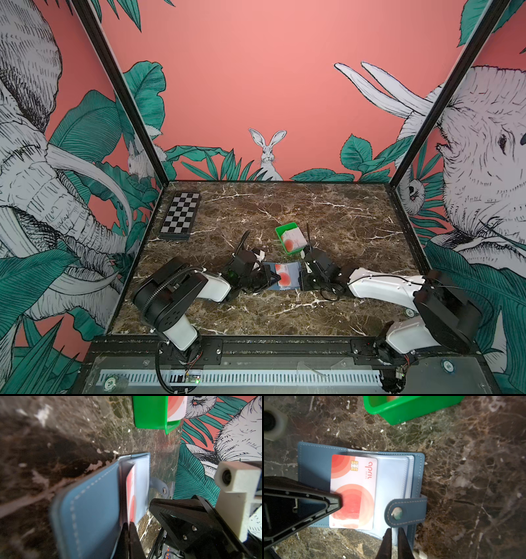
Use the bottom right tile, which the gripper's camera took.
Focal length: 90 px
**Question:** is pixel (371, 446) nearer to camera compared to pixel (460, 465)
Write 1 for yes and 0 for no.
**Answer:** 0

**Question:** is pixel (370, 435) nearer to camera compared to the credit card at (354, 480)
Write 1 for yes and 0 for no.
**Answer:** 0

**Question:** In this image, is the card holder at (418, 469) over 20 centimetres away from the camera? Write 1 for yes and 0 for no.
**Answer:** 0

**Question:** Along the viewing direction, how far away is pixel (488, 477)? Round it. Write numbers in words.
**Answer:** Nine centimetres

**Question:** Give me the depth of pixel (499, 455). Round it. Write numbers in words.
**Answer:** Eight centimetres

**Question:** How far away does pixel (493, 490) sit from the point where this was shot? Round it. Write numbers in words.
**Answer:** Eight centimetres

